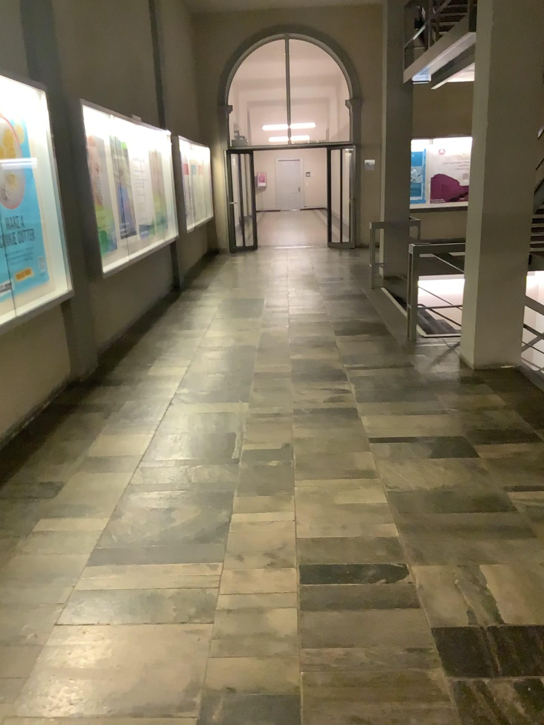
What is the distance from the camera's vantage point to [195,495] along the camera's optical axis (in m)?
3.06

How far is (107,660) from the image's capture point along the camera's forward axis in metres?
2.01

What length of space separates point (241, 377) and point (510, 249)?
2281mm

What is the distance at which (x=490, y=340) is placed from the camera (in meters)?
4.79

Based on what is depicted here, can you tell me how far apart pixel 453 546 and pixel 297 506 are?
2.44 ft

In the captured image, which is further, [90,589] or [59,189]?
[59,189]

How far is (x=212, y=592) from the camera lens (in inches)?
91.6

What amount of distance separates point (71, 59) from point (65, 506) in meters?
3.69

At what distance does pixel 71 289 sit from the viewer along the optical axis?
4602 millimetres

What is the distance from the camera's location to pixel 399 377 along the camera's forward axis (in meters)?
4.66

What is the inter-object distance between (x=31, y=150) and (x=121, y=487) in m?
2.36

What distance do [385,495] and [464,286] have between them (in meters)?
2.32

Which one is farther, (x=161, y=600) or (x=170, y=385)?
(x=170, y=385)

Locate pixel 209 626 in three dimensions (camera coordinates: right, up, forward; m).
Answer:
(-0.22, -0.96, 2.14)

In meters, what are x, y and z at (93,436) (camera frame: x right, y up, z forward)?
(-1.12, -0.52, 3.83)

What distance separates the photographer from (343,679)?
1885 mm

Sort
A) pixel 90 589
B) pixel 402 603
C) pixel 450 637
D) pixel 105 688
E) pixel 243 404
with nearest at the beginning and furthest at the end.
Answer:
1. pixel 105 688
2. pixel 450 637
3. pixel 402 603
4. pixel 90 589
5. pixel 243 404

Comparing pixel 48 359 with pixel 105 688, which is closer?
pixel 105 688

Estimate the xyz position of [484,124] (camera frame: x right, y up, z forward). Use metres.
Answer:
(1.53, 1.64, 4.32)

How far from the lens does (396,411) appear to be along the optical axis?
4035 millimetres

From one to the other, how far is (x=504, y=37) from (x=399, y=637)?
3.98 meters

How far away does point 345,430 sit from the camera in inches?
148

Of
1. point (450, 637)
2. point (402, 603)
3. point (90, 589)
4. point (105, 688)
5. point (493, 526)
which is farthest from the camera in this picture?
point (493, 526)
